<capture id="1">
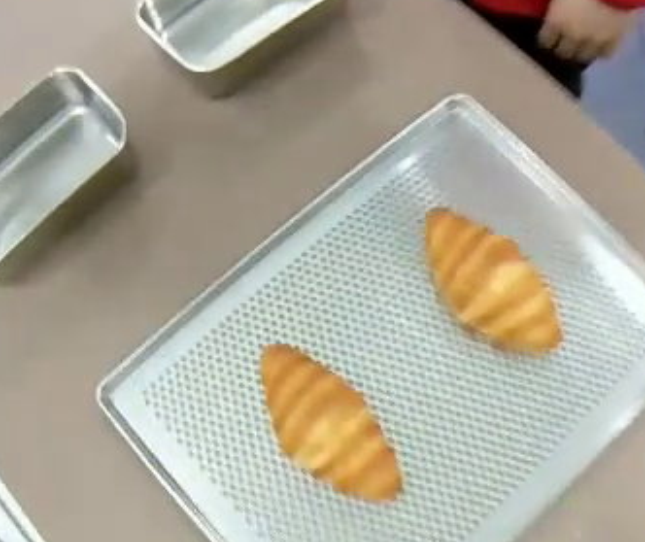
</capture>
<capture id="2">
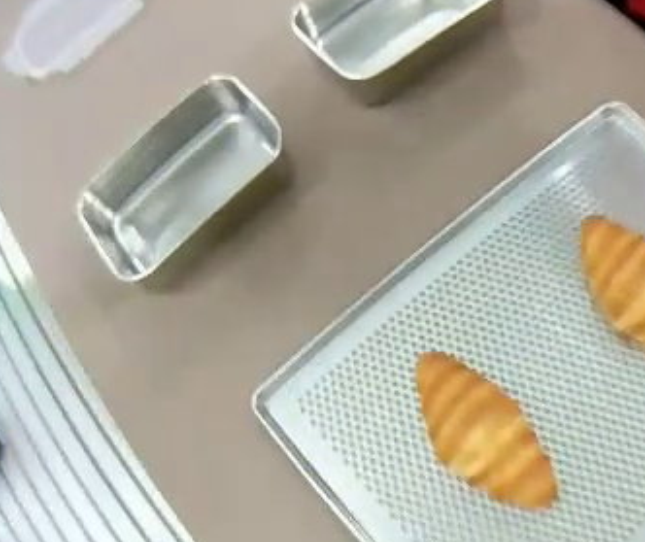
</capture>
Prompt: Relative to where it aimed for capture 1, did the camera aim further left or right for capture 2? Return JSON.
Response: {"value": "left"}

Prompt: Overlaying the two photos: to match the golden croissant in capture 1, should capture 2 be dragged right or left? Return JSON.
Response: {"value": "left"}

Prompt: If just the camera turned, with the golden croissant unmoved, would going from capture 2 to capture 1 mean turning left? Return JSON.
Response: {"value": "no"}

